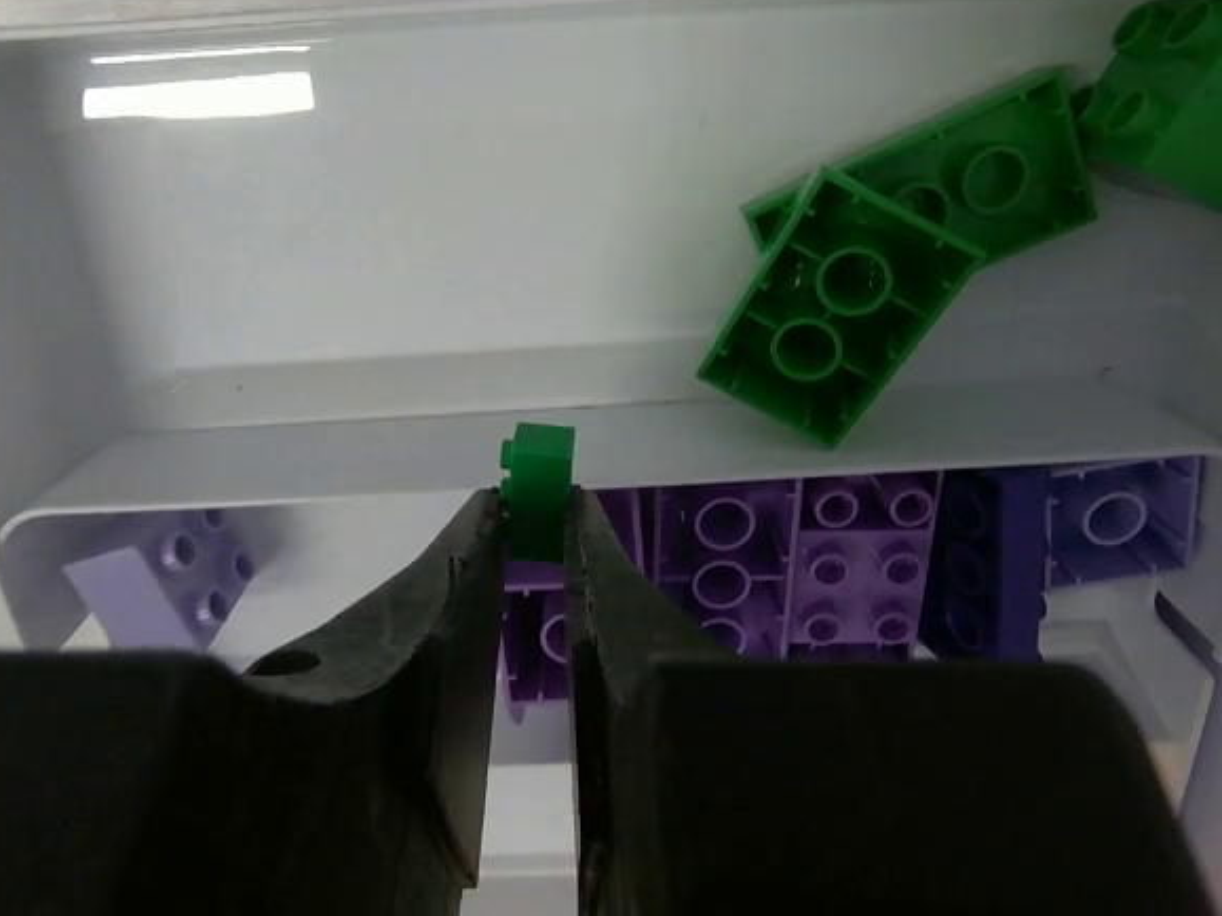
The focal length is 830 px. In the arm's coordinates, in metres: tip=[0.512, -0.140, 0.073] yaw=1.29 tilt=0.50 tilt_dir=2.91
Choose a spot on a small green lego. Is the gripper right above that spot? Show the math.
Small green lego: pixel (539, 452)
Spot straight below the gripper: (534, 508)
Offset right in the picture ≈ 0.001 m
Offset up in the picture ≈ 0.013 m
Picture right, in the arm's axes = (cos(yaw), sin(yaw)) = (cos(1.29), sin(1.29)) = (0.277, 0.961)
Picture up, in the arm's axes = (-sin(yaw), cos(yaw)) = (-0.961, 0.277)
Move = offset right × picture right + offset up × picture up = 0.001 × (0.277, 0.961) + 0.013 × (-0.961, 0.277) = (-0.012, 0.005) m
Target = tip + move = (0.512, -0.140) + (-0.012, 0.005) = (0.500, -0.135) m
Length of the move = √((-0.012)² + 0.005²) = 0.013 m
Lined up (within 0.02 m)? 0.013 < 0.02, so yes
